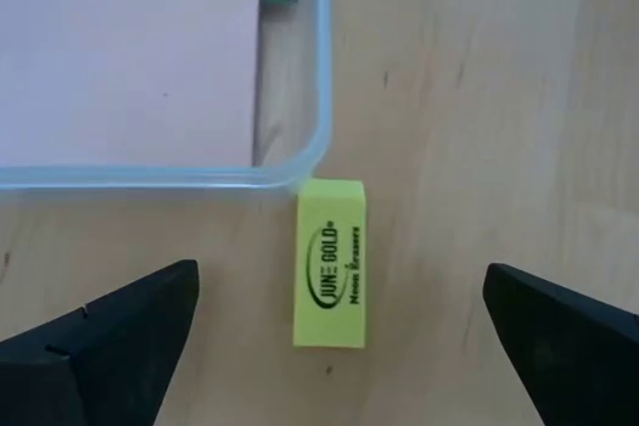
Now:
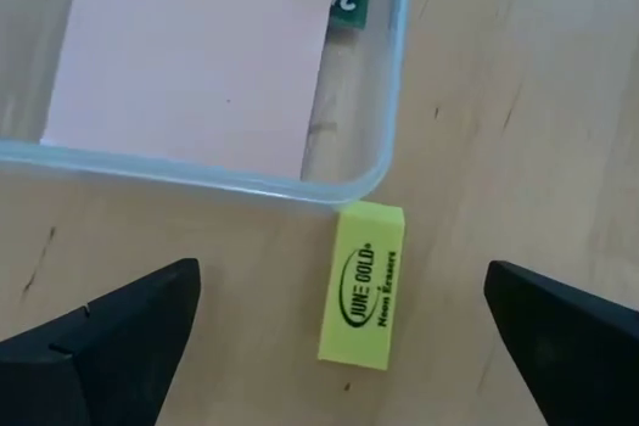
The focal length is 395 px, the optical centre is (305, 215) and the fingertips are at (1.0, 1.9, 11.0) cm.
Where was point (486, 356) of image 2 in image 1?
[464, 323]
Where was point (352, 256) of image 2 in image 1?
[315, 237]
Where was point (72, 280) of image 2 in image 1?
[35, 302]
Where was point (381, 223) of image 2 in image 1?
[340, 199]
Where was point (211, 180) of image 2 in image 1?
[159, 181]
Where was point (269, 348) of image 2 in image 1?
[245, 342]
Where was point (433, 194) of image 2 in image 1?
[391, 162]
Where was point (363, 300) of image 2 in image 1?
[332, 280]
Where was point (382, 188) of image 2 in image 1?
[330, 157]
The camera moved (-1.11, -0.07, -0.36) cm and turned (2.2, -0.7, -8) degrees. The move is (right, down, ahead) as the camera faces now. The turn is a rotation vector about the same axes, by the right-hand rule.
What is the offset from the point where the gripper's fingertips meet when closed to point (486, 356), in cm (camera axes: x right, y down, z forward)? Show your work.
Same point in image 1: (464, 323)
Lens distortion: small
Without the rotation = (464, 323) rotated by (-2.2, 0.7, 8) degrees = (454, 362)
Shift in x = 454 - 486 = -32 px
Pixels from centre = 454 - 305 = 149 px
Depth = (focal length · move right - pixels from centre · move ahead) / shift = (395 · (-1.11) - 149 · (-0.36)) / (-32) = (-438.45 - (-53.64)) / (-32) = -384.81 / (-32) = 12.0 cm
Right of the camera = (x - centre x) · depth / focal length = (486 - 305) · 12.0 / 395 = 5.5 cm
Down from the camera = (y - centre y) · depth / focal length = (356 - 215) · 12.0 / 395 = 4.3 cm
Offset = (right, down, depth) - fingertips = (5.5, 4.3, 12.0) - (1.0, 1.9, 11.0) = (4.5, 2.4, 1.0) cm
Is that point where the fingertips would close? no
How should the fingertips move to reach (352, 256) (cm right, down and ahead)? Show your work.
Same point in image 1: (315, 237)
Lens distortion: small
Without the rotation = (315, 237) rotated by (-2.2, 0.7, 8) degrees = (316, 254)
Shift in x = 316 - 352 = -36 px
Pixels from centre = 316 - 305 = 11 px
Depth = (focal length · move right - pixels from centre · move ahead) / shift = (395 · (-1.11) - 11 · (-0.36)) / (-36) = (-438.45 - (-3.96)) / (-36) = -434.49 / (-36) = 12.1 cm
Right of the camera = (x - centre x) · depth / focal length = (352 - 305) · 12.1 / 395 = 1.4 cm
Down from the camera = (y - centre y) · depth / focal length = (256 - 215) · 12.1 / 395 = 1.3 cm
Offset = (right, down, depth) - fingertips = (1.4, 1.3, 12.1) - (1.0, 1.9, 11.0) = (0.4, -0.6, 1.1) cm
Is that point where the fingertips would close? maybe
